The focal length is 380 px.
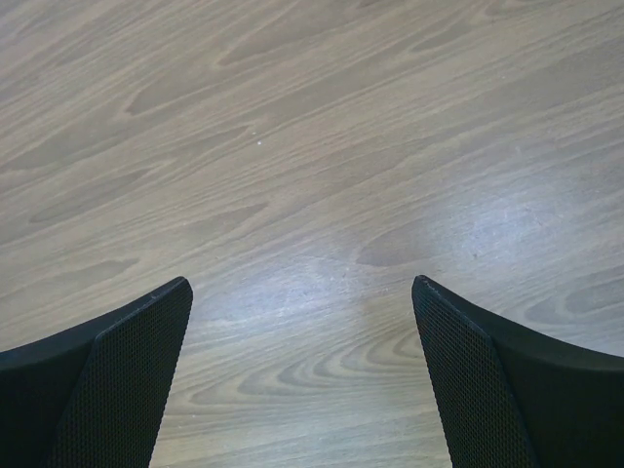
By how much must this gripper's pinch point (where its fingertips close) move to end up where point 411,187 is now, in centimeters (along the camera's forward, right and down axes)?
(12.9, 7.7, -5.5)

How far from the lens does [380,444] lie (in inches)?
10.22

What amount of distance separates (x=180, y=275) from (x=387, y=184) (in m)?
0.189

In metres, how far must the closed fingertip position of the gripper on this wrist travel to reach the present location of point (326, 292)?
0.140

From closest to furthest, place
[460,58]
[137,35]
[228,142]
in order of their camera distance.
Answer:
[460,58], [228,142], [137,35]

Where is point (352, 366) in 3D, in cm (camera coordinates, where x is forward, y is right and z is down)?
(27.3, 2.7, 9.3)

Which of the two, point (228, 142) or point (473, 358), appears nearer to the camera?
point (473, 358)

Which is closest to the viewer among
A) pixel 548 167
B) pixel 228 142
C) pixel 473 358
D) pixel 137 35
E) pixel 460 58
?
pixel 473 358

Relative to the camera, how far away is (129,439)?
0.100 m

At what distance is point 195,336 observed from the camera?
1.036 ft

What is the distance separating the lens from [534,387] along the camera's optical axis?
6.7 cm

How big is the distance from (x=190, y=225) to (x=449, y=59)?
0.810 feet

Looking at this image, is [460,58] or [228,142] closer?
[460,58]

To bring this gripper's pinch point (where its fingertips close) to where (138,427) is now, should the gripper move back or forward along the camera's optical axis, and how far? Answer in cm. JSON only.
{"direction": "back", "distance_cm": 4.3}

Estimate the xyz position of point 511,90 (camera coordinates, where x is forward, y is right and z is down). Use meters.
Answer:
(0.266, 0.138, -0.102)

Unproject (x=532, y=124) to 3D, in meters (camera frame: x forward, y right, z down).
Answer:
(0.259, 0.149, -0.076)

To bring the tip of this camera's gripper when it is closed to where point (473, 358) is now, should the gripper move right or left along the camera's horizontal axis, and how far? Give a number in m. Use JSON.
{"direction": "right", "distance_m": 0.045}

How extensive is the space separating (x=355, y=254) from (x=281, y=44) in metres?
0.196

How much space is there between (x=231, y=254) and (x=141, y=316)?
0.684ft

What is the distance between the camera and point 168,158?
1.152 feet

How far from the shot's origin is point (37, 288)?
379mm

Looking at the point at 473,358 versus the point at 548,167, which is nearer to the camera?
the point at 473,358

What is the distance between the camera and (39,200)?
1.301ft

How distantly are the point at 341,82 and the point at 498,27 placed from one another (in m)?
0.120

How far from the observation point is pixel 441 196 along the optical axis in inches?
10.66

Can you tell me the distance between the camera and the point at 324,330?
0.283m

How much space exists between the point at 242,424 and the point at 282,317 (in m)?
0.088
